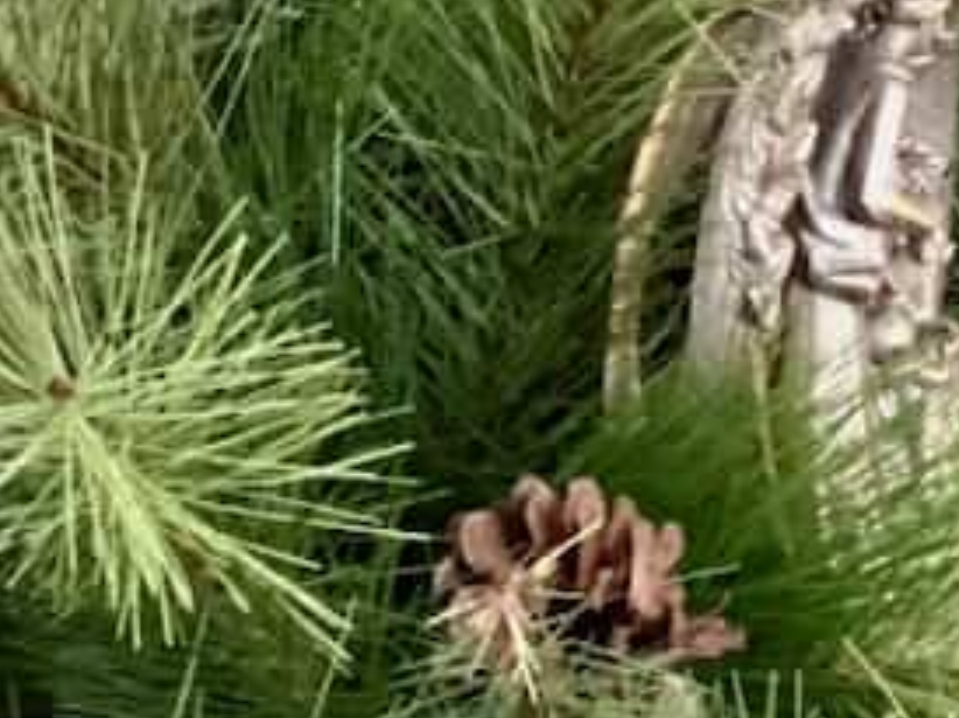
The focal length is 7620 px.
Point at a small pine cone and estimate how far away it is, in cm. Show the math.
Location: (572, 579)
Opposite edges: (446, 555), (743, 635)
Apparent span = √((743 - 446)² + (635 - 555)²) = 308 px
Real span ≈ 6.2 cm
Distance from the camera = focal length · real span / apparent span = 7620 · 6.2 / 308 = 153.4 cm
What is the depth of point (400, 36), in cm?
169.5
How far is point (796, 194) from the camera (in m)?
1.63
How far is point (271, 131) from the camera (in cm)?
167.8
